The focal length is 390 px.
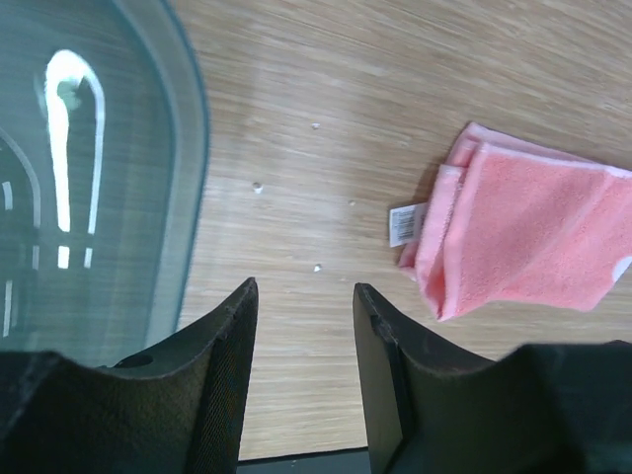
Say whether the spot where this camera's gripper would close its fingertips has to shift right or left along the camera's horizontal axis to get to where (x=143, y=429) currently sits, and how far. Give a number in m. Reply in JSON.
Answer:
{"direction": "left", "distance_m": 0.020}

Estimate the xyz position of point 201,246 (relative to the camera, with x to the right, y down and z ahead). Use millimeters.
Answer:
(-74, 5, 250)

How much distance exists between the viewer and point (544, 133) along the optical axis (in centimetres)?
28.8

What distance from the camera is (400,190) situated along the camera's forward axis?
0.273m

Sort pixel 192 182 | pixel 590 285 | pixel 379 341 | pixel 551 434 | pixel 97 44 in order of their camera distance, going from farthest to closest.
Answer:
pixel 590 285 > pixel 192 182 > pixel 97 44 > pixel 379 341 > pixel 551 434

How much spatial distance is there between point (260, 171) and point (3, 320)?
0.181 m

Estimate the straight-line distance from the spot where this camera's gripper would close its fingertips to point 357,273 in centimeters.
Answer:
15.2

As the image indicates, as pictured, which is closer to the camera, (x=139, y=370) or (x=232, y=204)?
(x=139, y=370)

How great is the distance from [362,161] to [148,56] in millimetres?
137

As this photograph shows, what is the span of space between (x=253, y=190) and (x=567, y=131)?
242 mm

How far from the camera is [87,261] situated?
0.761 feet

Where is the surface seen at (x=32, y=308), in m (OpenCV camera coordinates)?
(-0.175, 0.043, 0.235)

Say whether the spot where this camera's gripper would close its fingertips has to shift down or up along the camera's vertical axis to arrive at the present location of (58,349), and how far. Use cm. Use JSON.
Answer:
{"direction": "down", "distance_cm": 5.4}

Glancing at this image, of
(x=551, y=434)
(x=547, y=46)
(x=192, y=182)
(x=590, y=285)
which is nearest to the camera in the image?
(x=551, y=434)

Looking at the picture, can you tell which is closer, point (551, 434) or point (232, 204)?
point (551, 434)

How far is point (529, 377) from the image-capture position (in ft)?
0.119

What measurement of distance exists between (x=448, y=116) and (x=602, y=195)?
159 mm

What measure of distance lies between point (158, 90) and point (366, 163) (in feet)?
0.430

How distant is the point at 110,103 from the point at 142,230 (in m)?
0.074

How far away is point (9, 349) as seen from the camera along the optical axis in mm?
243

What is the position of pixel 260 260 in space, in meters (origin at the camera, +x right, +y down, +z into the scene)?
(-0.039, 0.014, 0.267)

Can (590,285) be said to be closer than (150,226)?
No

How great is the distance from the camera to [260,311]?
287 mm

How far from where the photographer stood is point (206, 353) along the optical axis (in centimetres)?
7.8

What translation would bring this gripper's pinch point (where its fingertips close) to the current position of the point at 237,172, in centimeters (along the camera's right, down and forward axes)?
(-4.5, -5.9, 8.5)

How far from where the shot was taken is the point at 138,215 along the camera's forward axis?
0.750 ft

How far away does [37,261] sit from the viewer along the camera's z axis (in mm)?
223
